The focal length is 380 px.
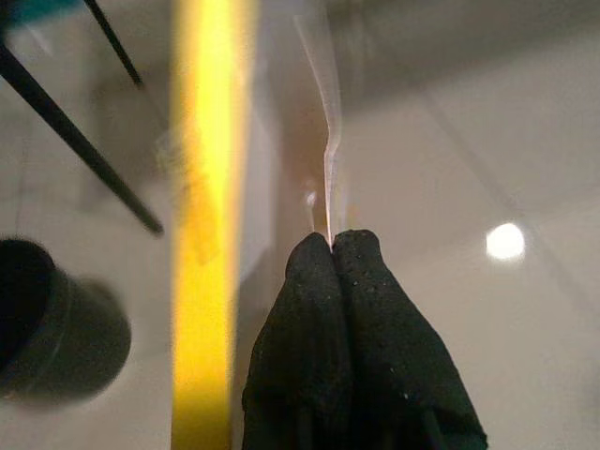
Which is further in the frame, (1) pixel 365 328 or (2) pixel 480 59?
(2) pixel 480 59

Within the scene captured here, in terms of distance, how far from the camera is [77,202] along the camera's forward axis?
34.99 inches

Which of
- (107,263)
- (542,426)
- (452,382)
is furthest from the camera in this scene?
(107,263)

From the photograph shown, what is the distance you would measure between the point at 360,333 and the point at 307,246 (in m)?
0.025

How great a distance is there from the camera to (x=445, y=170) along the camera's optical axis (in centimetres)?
81.3

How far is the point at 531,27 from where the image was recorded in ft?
3.203

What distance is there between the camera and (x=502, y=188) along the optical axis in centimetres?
77.7

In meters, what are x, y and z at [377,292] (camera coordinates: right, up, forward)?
(0.013, -0.012, 0.067)

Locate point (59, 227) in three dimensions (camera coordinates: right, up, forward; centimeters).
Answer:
(-56.1, -0.6, 86.2)

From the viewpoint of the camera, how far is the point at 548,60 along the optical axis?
916mm

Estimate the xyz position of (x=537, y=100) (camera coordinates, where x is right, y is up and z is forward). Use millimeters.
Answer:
(537, 286, 868)

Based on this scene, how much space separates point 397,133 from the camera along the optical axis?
869mm

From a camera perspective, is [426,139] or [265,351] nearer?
[265,351]

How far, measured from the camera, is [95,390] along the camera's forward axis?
2.220 ft

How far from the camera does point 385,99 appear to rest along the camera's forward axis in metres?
0.919

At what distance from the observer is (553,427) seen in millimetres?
548

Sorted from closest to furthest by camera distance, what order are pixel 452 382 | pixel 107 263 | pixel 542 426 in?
1. pixel 452 382
2. pixel 542 426
3. pixel 107 263

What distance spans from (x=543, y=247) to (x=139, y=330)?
2.566ft

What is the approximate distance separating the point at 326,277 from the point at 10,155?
122.8 cm

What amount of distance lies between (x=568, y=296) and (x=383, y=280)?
72.6 cm

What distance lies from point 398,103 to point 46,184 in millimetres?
886

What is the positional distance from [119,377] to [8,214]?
522mm

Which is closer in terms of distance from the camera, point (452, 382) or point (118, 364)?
point (452, 382)
